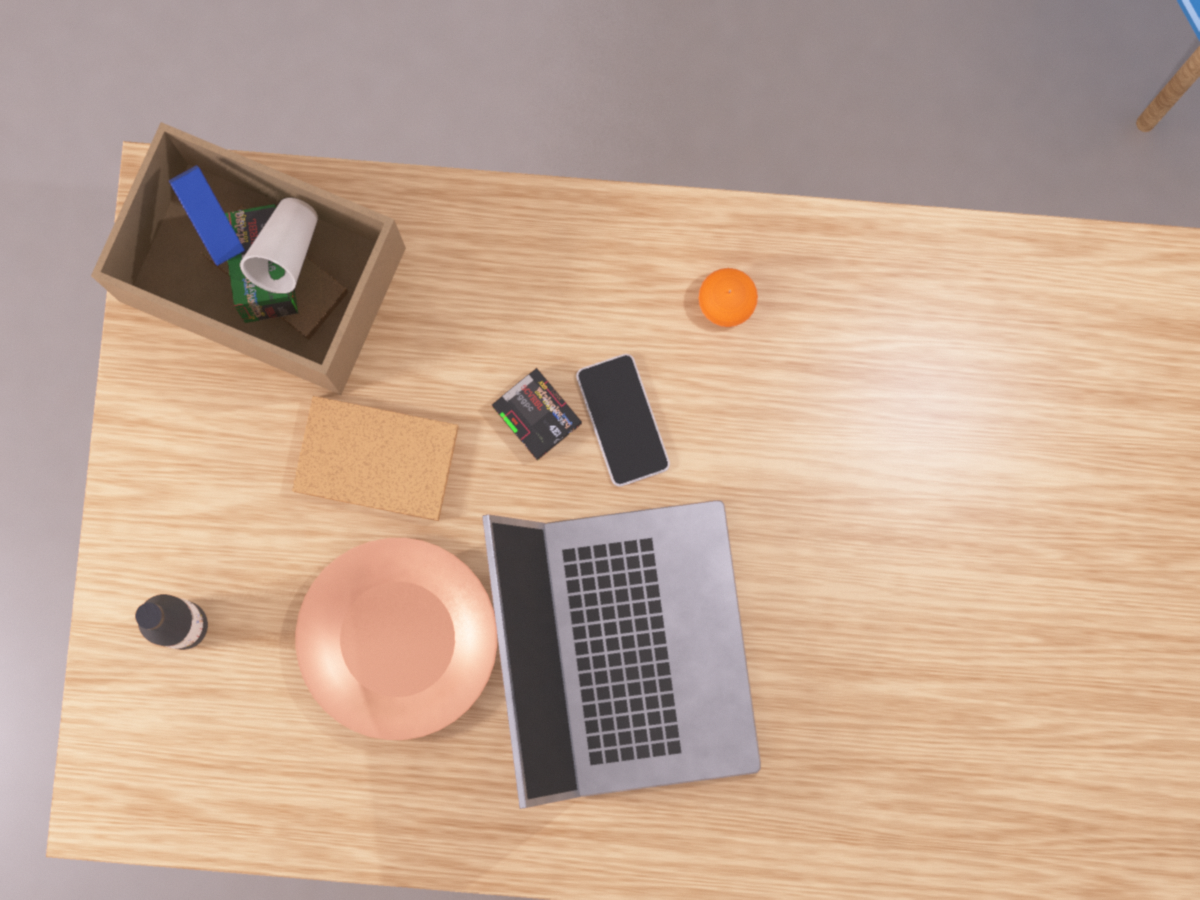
> Give the depth of the block near (206, 215) relative to the camera. Use meters. Digits only.
2.89
> Give the depth of point (1028, 605) relative to the camera. Use meters. Digits only.
2.99
> Give the depth of the cup near (281, 246) relative to the camera. Use meters. Digits only.
2.87
